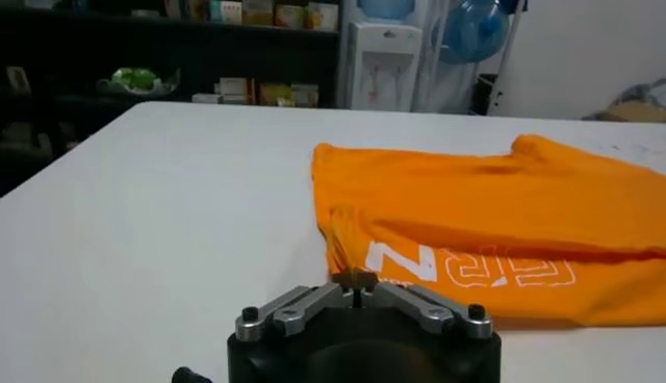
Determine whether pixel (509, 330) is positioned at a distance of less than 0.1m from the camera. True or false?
False.
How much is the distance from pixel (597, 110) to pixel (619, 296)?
237.4cm.
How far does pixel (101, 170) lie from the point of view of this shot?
40.6cm.
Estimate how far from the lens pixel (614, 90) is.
204.1cm.
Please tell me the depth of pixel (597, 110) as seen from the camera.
210.0cm.
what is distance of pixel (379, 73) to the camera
157.9cm.
